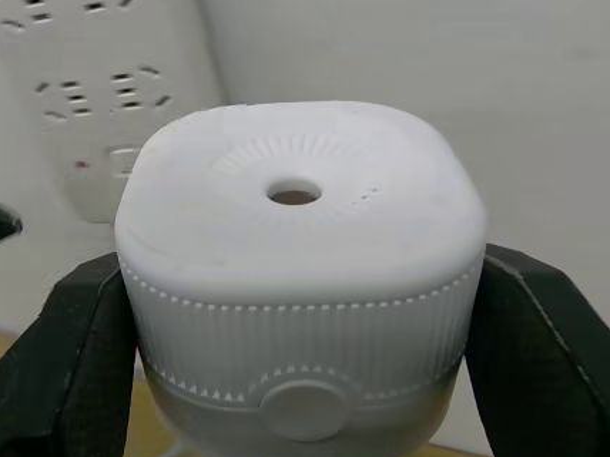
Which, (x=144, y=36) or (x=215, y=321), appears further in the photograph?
(x=144, y=36)

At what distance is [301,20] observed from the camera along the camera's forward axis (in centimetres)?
22.5

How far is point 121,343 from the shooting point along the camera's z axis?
8.3 cm

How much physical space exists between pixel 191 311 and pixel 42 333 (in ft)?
0.063

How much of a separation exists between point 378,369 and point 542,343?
0.068ft

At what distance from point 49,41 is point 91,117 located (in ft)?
0.121

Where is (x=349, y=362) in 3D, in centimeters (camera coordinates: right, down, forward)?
(0.6, 1.8, 7.6)

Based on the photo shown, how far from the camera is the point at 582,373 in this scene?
0.067 metres

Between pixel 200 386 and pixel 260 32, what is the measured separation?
18.5cm

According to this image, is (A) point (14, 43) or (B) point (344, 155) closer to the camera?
(B) point (344, 155)

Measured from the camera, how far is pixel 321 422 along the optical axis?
0.267ft

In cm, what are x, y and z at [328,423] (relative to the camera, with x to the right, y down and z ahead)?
(0.3, 2.8, 8.2)

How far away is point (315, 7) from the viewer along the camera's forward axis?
0.725 ft

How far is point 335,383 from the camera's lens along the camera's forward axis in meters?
0.078

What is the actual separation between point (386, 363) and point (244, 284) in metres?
0.023

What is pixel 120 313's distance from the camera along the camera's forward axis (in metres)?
0.083

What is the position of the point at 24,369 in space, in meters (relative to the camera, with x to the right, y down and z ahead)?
(-0.033, 0.017, 0.063)

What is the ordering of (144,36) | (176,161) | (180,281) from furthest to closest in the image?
(144,36)
(176,161)
(180,281)

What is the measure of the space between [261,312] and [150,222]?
22mm

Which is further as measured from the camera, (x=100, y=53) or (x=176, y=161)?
(x=100, y=53)

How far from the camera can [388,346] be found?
77 mm

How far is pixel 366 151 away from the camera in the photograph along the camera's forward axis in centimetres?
9.7

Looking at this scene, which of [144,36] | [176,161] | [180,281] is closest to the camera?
[180,281]
